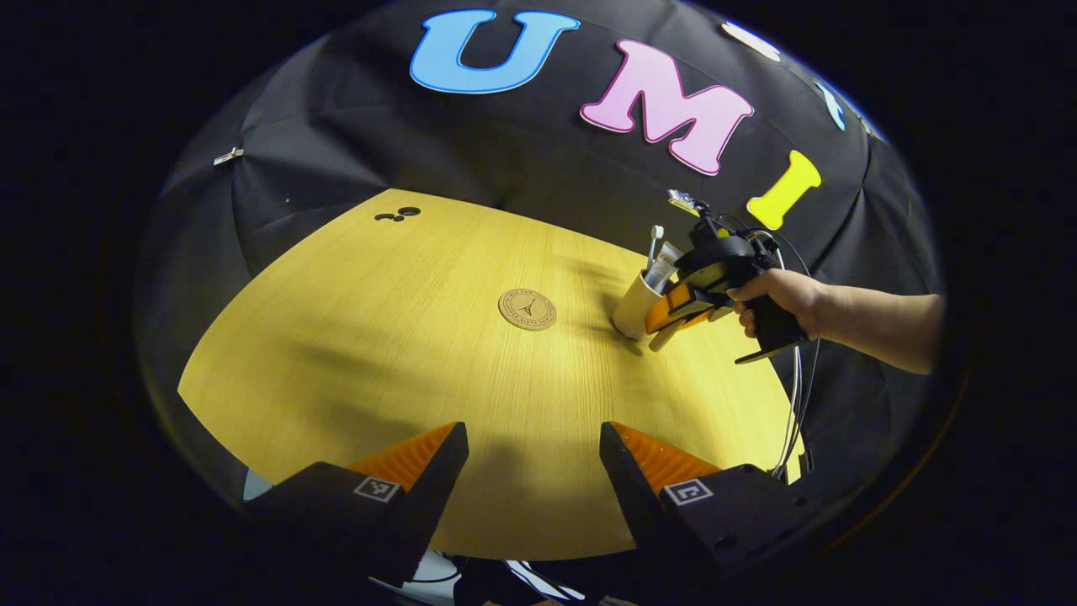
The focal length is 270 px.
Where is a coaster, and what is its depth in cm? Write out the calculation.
Location: (527, 309)
Opposite edges: (501, 296), (553, 322)
Size in pixels = √((553 - 501)² + (322 - 296)²) = 58 px
Physical size ≈ 8.8 cm
Distance = focal length × physical size / size in pixels = 270 × 8.8 / 58 = 41.0 cm
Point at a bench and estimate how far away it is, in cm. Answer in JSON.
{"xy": [378, 336], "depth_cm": 27.1}
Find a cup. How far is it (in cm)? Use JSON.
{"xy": [631, 307], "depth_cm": 38.9}
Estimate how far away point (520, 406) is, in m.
0.27
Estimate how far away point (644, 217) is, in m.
0.60
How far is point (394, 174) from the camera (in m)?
0.53
